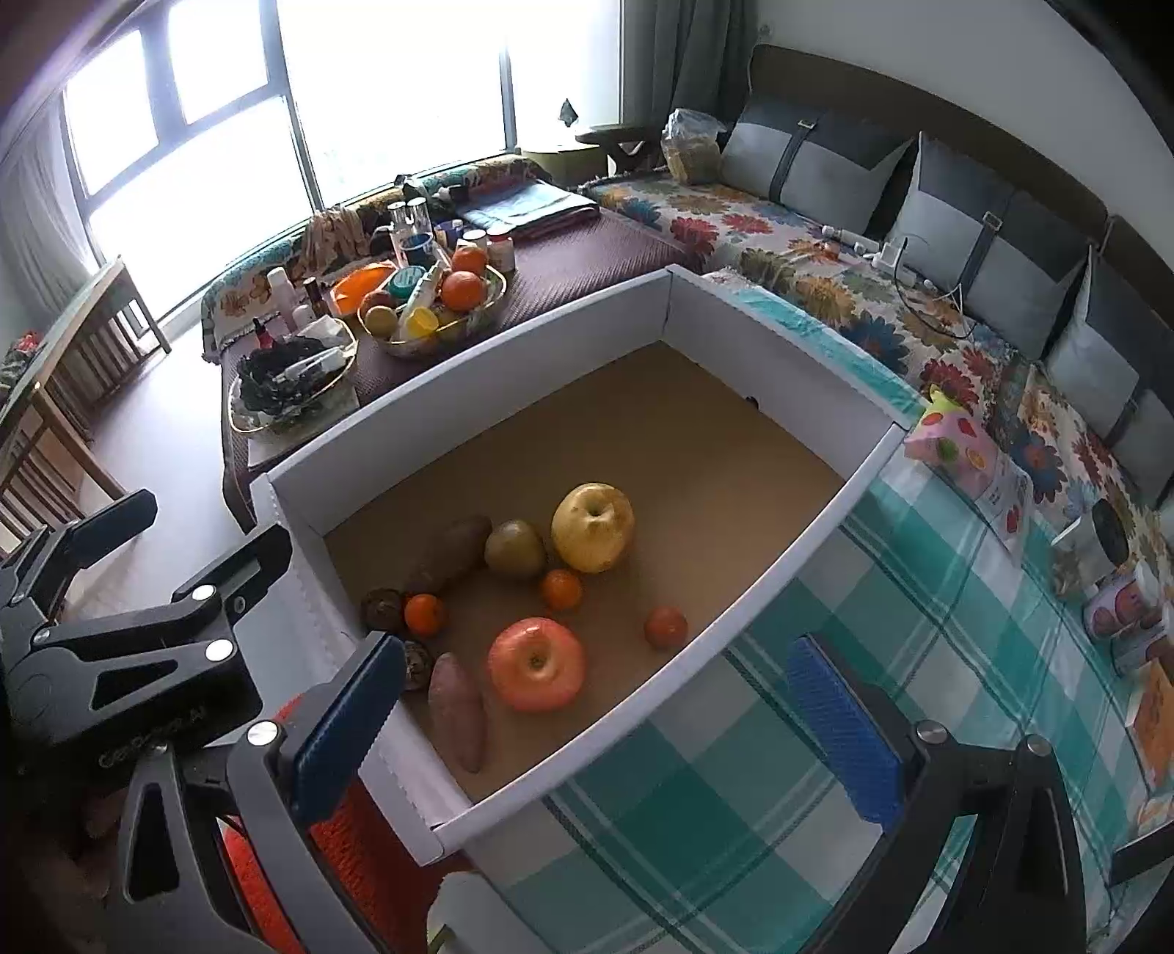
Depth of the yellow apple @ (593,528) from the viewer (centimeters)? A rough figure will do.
33 centimeters
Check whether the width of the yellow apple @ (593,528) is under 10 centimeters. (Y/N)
Y
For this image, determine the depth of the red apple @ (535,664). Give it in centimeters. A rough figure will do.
28 centimeters
